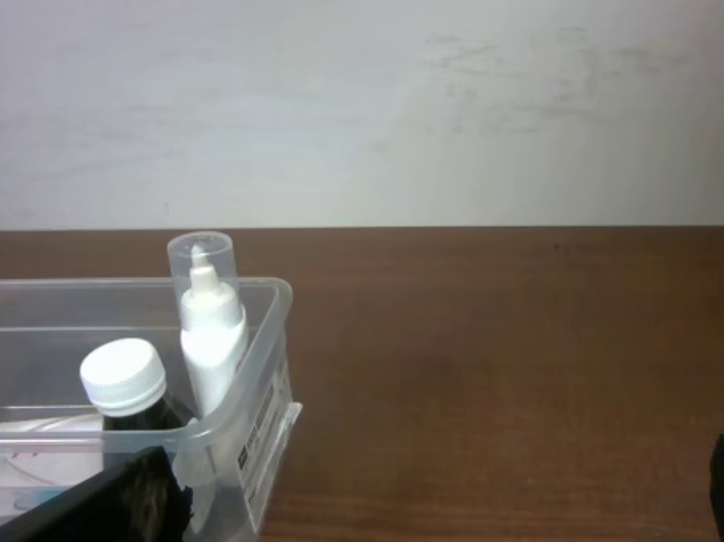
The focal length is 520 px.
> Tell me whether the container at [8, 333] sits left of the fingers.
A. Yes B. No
A
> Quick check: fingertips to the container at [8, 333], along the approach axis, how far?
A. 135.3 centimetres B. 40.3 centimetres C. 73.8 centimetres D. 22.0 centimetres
D
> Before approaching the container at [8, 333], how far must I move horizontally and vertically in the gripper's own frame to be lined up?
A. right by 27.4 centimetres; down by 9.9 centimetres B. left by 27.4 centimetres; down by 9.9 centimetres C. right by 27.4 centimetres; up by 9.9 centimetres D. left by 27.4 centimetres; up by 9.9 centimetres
B
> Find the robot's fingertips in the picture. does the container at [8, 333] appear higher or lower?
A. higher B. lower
A
